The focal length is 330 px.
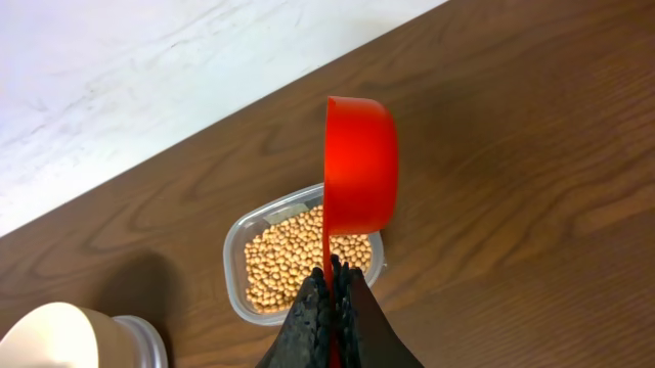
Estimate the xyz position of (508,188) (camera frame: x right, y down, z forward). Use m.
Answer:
(0.196, 0.007, 0.352)

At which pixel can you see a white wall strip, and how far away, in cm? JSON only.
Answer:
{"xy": [155, 72], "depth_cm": 42.4}

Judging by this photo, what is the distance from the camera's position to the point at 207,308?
0.412m

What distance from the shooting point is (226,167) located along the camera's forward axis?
0.488 m

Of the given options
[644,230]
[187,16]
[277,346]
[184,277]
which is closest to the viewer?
[277,346]

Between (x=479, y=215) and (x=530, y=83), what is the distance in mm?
175

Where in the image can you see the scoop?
(360, 165)

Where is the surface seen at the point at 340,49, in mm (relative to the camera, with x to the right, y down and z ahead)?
(24, -196, 491)

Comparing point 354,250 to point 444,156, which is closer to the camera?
point 354,250

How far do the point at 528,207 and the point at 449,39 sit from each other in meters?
0.249

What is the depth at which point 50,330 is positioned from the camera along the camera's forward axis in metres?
0.382

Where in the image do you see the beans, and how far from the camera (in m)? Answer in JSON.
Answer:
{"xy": [288, 260], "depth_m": 0.346}

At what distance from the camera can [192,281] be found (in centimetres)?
43.4

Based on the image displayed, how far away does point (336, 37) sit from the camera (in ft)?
1.541

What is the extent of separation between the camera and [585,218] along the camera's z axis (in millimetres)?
318

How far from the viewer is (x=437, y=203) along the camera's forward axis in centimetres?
36.9

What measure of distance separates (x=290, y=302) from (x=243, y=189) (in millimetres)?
193

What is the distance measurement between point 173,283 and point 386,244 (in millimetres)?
288

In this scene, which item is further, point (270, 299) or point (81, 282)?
point (81, 282)

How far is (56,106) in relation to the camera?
42.0cm
